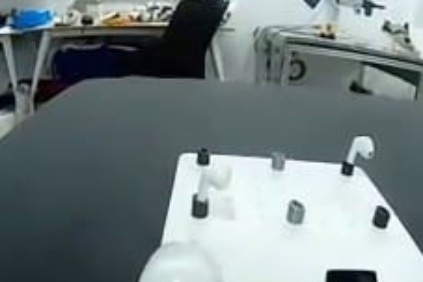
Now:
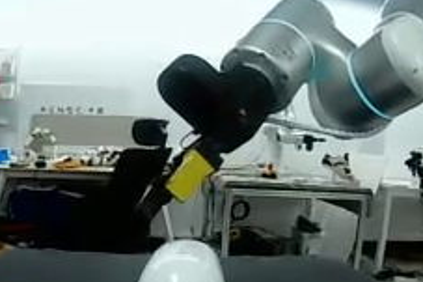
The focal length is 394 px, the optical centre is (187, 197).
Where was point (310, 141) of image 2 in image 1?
[369, 6]
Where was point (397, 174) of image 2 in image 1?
out of view
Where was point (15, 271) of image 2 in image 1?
[104, 96]
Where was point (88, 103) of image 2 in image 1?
out of view
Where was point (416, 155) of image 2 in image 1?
out of view
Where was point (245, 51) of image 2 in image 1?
out of view
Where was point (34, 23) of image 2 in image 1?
out of view
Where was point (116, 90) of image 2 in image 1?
out of view
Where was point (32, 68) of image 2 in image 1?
out of view
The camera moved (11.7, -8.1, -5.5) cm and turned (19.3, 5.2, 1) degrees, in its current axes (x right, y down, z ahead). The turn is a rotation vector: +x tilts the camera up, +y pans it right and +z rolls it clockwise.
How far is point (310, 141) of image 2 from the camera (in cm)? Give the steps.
Match in image 1: (369, 6)
Lens distortion: too large to triangulate
Depth by eye ≈ 269.9 cm
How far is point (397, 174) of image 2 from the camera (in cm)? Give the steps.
Match in image 1: out of view, so can't triangulate
Depth by eye ≈ 316.8 cm
